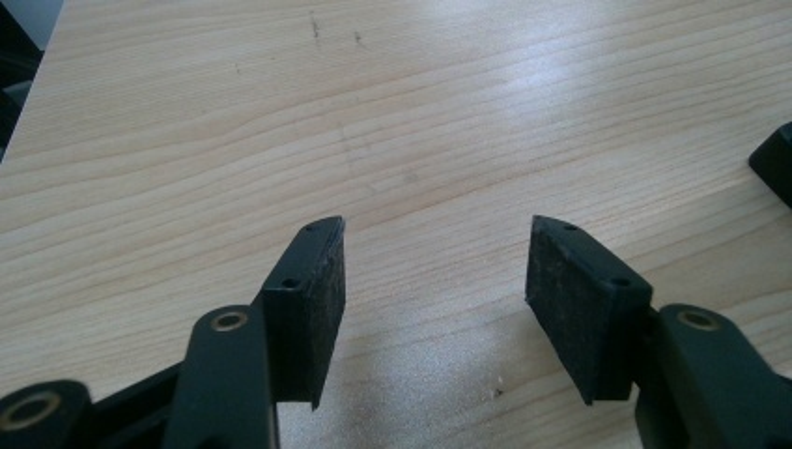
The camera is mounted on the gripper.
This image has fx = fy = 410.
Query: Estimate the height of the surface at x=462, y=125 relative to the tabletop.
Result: approximately 0.0 centimetres
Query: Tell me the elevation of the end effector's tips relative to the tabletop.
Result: approximately 2.2 centimetres
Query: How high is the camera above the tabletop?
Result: approximately 12.0 centimetres
